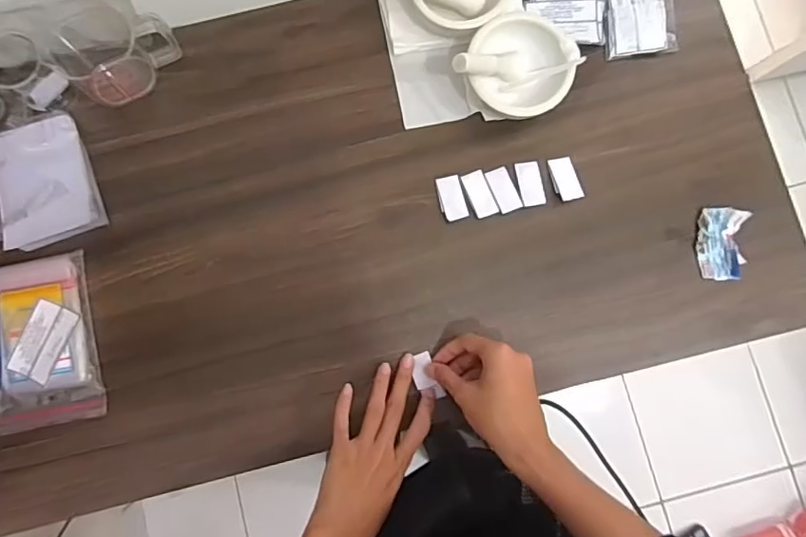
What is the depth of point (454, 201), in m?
0.525
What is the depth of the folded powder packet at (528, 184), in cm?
52.7
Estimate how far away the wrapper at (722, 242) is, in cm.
51.4
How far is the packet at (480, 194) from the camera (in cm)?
52.8
